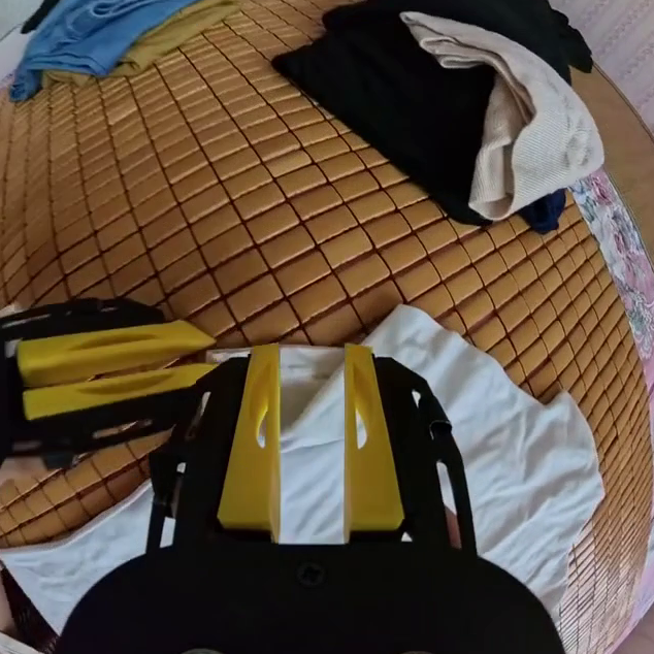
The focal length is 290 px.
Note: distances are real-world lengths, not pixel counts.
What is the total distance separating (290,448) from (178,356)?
0.095m

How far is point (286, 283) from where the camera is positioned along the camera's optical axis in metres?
0.199

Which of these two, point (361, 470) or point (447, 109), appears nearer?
point (361, 470)

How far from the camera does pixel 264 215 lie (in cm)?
20.6

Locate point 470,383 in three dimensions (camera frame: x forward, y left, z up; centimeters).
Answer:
(20.3, -11.0, -4.1)

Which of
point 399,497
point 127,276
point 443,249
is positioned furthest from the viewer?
point 443,249

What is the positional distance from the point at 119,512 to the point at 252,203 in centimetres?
25.5

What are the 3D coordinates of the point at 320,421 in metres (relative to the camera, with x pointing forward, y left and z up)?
(0.181, 0.004, -0.061)

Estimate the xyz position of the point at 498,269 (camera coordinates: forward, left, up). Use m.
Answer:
(0.229, -0.152, 0.052)

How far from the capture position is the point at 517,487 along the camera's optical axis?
200mm

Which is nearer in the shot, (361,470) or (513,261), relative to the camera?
(361,470)

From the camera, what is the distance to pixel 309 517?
17.6cm

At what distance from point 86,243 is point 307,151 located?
201 millimetres

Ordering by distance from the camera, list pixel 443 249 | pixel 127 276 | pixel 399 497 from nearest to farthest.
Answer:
pixel 399 497
pixel 127 276
pixel 443 249

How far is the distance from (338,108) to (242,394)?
10.26 inches

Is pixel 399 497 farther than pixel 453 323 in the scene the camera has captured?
No

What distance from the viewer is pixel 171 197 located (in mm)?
200

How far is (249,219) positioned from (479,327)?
0.198 m

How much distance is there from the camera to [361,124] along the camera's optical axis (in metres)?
0.221

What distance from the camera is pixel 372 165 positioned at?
225 mm

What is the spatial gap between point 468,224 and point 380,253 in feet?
0.290

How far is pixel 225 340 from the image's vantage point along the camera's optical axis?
0.613 ft

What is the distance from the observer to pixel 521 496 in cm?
19.9
